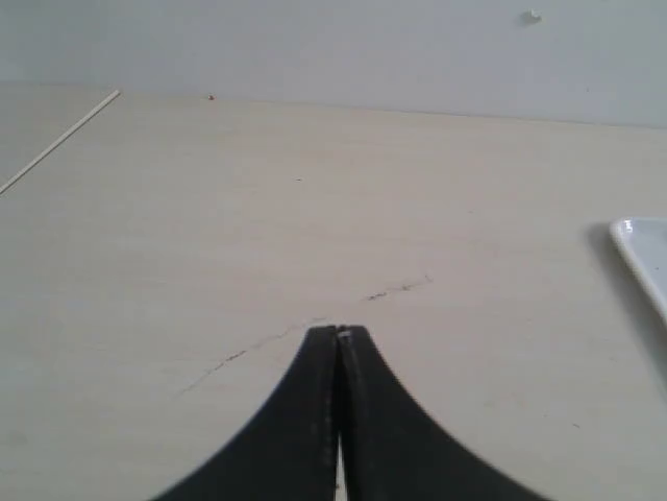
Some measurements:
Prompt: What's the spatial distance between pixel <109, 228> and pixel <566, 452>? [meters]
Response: Just about 0.370 m.

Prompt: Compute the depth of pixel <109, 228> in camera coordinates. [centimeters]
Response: 43.5 cm.

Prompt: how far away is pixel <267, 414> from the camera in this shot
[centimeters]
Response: Around 8.0 cm.

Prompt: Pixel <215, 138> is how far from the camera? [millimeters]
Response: Somewhere near 578 mm.

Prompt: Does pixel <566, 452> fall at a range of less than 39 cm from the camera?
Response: Yep.

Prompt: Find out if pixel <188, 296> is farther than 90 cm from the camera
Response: Nope.

